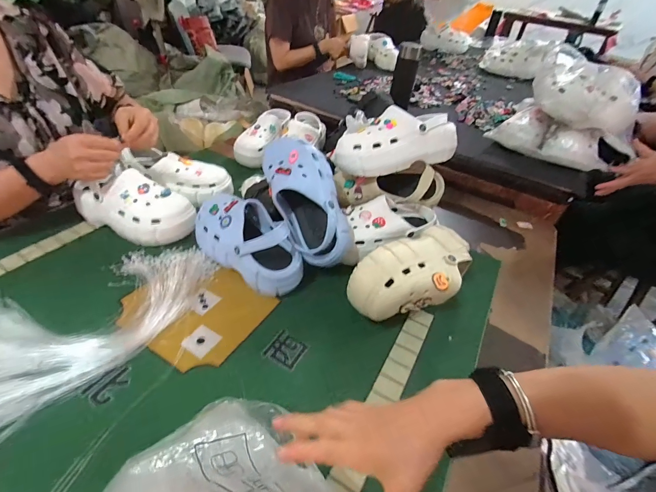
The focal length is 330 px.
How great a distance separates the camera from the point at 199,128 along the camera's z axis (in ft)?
3.902

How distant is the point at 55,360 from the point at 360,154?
1.970 ft

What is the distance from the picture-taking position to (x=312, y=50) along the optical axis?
1503 mm

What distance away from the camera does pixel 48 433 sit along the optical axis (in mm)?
396

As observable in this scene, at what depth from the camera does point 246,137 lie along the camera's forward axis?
964 millimetres

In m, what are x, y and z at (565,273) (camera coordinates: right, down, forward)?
(1.253, 0.144, 1.744)

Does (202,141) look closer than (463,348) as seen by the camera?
No

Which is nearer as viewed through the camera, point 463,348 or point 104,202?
point 463,348

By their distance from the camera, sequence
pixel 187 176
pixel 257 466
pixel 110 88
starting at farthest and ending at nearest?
pixel 110 88
pixel 187 176
pixel 257 466

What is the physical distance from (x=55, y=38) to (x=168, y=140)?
42.4cm

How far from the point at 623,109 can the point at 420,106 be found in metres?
0.588

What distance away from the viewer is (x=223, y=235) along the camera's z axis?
608 mm

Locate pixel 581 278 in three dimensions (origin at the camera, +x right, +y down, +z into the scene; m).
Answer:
(1.305, 0.167, 1.703)

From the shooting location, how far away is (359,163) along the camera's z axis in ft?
2.204

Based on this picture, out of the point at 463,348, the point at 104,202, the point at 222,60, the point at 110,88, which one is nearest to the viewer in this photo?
the point at 463,348

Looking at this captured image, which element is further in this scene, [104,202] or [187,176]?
[187,176]

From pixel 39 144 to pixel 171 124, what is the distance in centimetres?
50.4

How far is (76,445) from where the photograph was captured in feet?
1.293

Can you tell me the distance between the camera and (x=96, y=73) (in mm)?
812

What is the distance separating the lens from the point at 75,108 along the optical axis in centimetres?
76.6

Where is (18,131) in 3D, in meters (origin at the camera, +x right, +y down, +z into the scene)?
(-0.618, -0.229, 0.660)

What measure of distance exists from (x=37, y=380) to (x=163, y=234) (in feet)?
0.991

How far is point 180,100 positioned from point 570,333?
1.520m
